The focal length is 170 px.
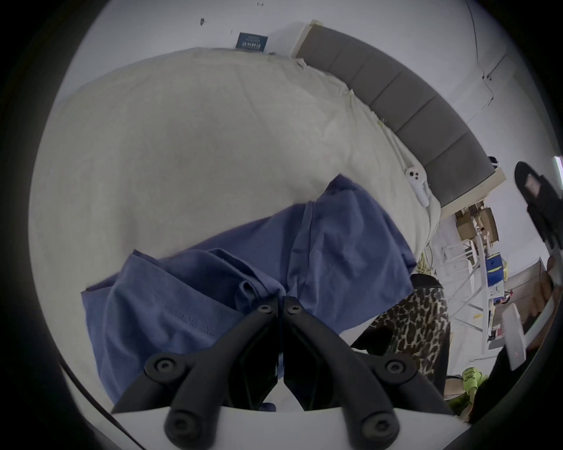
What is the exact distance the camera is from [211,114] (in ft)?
0.765

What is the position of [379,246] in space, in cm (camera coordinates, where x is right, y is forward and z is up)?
(10.6, 15.9, -2.3)

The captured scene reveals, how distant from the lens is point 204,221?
171 mm

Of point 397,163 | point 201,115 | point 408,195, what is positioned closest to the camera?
point 201,115

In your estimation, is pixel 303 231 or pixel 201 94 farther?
pixel 201 94

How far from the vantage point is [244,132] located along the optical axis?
0.243 metres

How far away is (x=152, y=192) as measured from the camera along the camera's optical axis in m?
0.156

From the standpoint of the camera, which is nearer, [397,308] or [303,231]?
[303,231]

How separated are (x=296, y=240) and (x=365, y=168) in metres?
0.285

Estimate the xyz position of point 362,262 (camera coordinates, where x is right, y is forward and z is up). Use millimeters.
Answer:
(84, 158, -39)

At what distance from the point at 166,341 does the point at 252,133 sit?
303 mm

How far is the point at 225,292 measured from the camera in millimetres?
134

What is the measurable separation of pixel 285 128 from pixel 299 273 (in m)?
0.267

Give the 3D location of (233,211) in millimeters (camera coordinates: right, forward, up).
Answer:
(-56, 189, 17)

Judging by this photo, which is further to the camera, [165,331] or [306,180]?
[306,180]

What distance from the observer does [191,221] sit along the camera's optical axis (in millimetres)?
165

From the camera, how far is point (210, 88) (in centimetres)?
26.3

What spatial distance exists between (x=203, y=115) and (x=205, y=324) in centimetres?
30.4

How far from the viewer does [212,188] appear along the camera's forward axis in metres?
0.189

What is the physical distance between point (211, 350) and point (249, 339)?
18 mm

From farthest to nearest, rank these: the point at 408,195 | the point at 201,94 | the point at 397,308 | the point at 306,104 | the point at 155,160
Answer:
the point at 408,195, the point at 306,104, the point at 397,308, the point at 201,94, the point at 155,160

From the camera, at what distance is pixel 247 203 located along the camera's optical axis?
0.199 m

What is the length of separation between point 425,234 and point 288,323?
506mm
